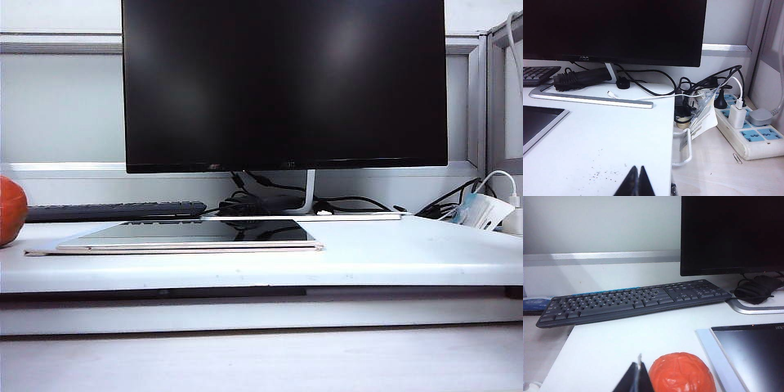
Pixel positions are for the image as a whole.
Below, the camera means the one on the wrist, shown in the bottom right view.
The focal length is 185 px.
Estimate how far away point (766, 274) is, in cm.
54.3
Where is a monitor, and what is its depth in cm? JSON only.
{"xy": [732, 235], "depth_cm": 39.1}
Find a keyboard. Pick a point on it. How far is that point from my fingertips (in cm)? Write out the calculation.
Where the fingertips would meet: at (638, 368), depth ~ 9.5 cm
Keyboard: at (633, 300), depth ~ 44.0 cm
Forward = object depth - fingertip depth = 44.0 - 9.5 = 34.5 cm
Right of the fingertips ~ -4.6 cm
Down from the fingertips ~ -2.4 cm
Straight-line distance = sqrt(forward**2 + right**2 + down**2) = sqrt(34.5**2 + (-4.6)**2 + (-2.4)**2) = 34.9 cm
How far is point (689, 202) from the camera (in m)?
0.367
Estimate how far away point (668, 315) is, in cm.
41.6
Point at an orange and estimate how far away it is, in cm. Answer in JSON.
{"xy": [683, 373], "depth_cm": 18.4}
